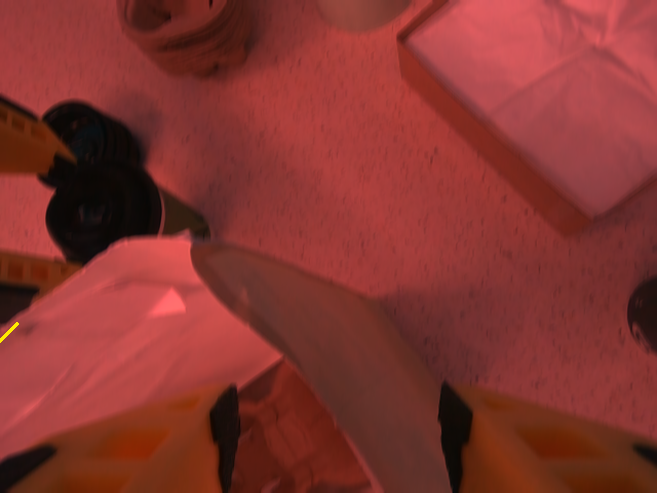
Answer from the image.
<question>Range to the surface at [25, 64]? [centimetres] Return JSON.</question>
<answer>{"value_cm": 50.8}</answer>
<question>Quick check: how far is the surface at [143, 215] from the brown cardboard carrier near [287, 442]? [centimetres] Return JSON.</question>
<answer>{"value_cm": 19.9}</answer>
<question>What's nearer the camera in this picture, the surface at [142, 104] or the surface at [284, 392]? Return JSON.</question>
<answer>{"value": "surface at [284, 392]"}</answer>
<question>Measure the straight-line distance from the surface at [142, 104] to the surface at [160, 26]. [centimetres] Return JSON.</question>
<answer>{"value_cm": 10.0}</answer>
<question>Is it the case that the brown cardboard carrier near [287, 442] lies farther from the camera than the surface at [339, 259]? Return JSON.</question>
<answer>{"value": false}</answer>
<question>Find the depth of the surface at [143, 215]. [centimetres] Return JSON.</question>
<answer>{"value_cm": 28.3}</answer>
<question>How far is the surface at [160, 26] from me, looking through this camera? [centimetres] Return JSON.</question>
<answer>{"value_cm": 37.7}</answer>
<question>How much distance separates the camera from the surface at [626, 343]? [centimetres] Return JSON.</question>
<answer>{"value_cm": 29.6}</answer>
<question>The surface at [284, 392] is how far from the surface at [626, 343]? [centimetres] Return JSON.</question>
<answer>{"value_cm": 26.1}</answer>
